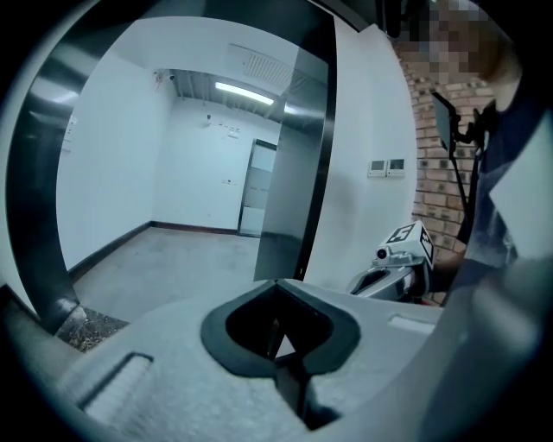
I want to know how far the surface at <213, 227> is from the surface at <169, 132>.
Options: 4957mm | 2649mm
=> 2649mm
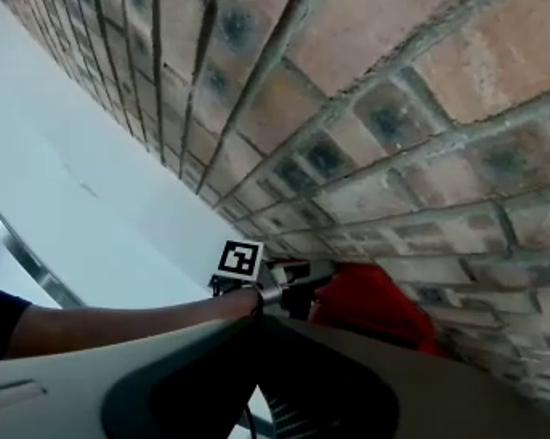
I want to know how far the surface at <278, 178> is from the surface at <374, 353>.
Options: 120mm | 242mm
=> 242mm
